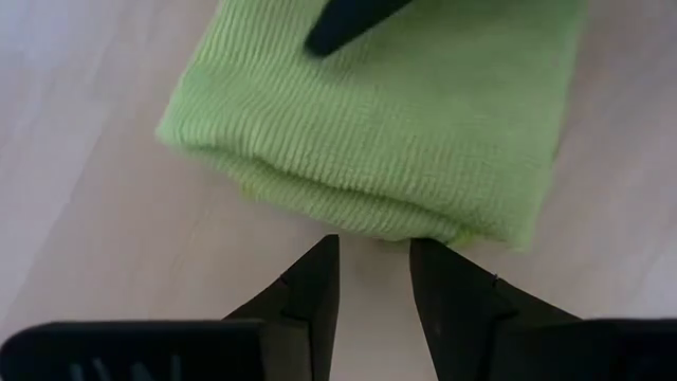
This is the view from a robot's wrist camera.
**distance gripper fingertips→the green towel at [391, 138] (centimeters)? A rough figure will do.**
Approx. 4 centimeters

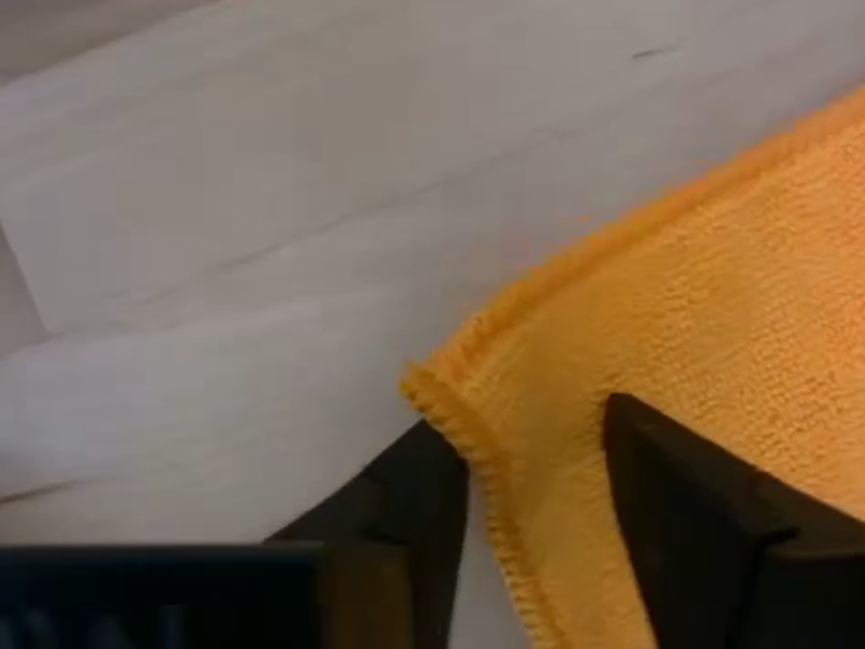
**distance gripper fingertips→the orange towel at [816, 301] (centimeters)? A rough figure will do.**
Approx. 6 centimeters

